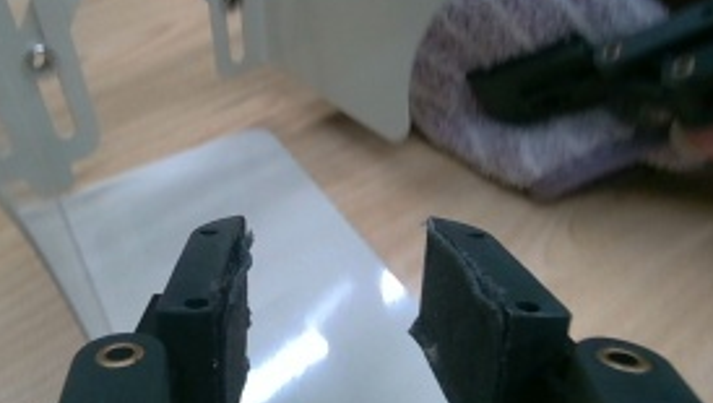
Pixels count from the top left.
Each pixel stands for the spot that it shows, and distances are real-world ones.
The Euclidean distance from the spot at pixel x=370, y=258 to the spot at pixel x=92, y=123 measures 110 mm.
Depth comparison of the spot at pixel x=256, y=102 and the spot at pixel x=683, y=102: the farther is the spot at pixel x=256, y=102.
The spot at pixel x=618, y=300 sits 183 mm from the camera.
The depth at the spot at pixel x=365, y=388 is 153 mm.
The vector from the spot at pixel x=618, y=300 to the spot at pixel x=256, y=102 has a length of 158 mm.
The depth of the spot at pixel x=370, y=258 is 187 mm.
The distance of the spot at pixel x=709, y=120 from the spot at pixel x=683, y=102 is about 10 mm.
